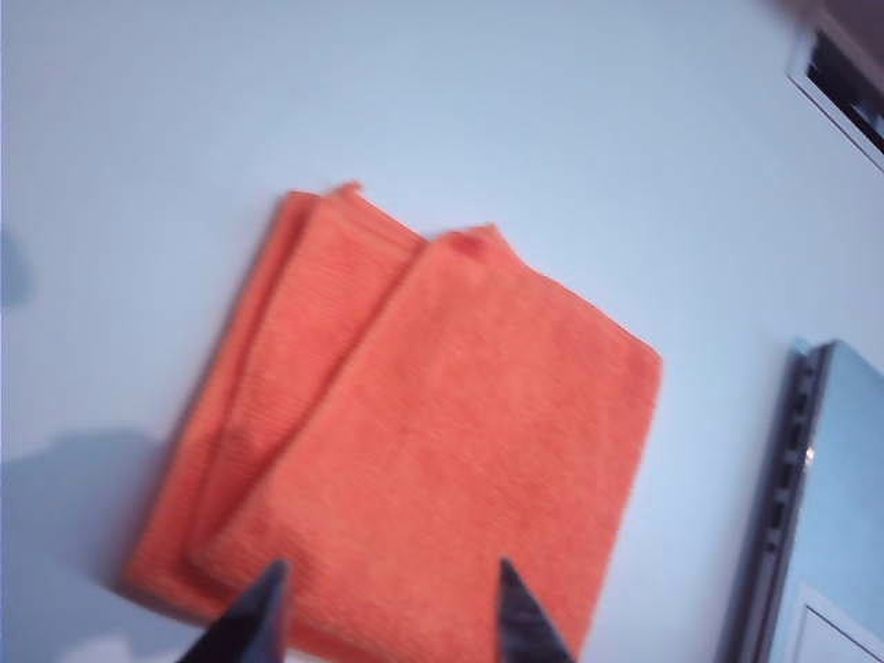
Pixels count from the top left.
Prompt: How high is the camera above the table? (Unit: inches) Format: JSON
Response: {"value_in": 8.7}

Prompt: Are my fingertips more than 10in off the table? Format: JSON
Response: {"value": false}

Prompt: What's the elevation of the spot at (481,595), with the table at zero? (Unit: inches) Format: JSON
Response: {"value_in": 0.6}

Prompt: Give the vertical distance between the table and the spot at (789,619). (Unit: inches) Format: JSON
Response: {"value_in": 0.8}

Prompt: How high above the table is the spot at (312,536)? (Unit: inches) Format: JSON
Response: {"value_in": 1.1}

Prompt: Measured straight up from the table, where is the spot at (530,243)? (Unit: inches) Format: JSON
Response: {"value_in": 0.0}

